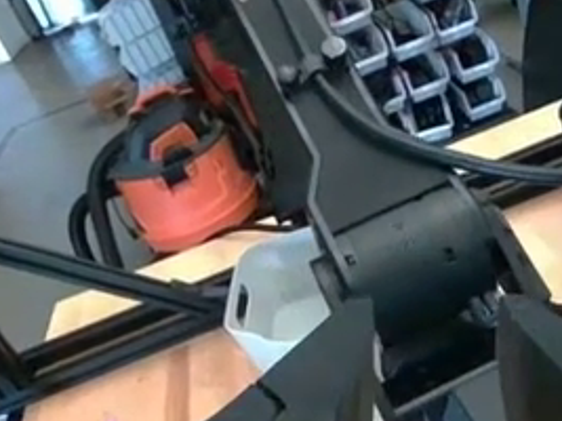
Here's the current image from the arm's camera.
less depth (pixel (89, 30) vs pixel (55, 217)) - pixel (55, 217)
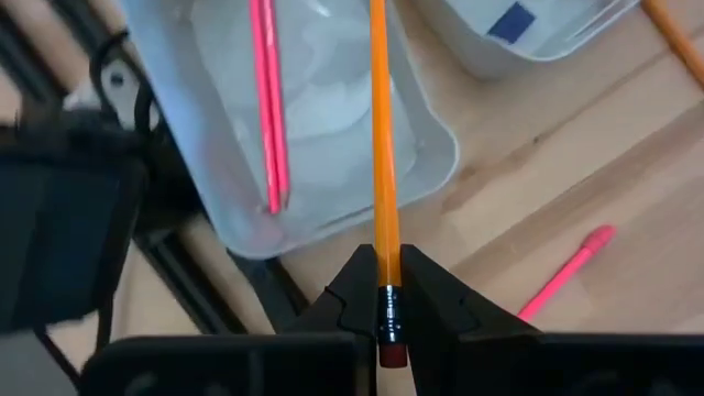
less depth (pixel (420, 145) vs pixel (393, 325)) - pixel (393, 325)
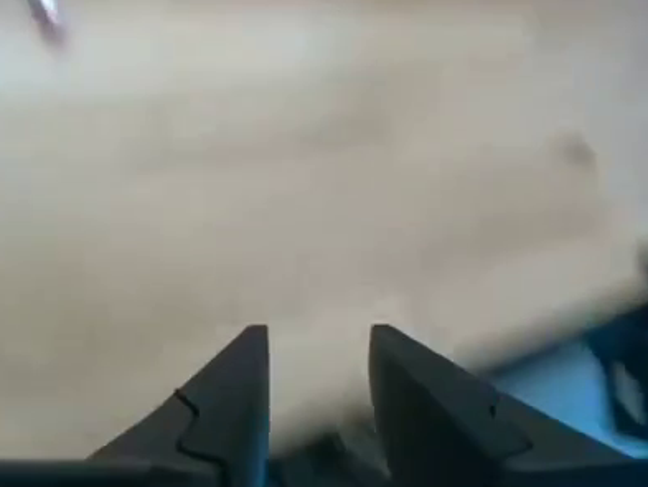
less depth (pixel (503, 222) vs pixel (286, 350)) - pixel (286, 350)
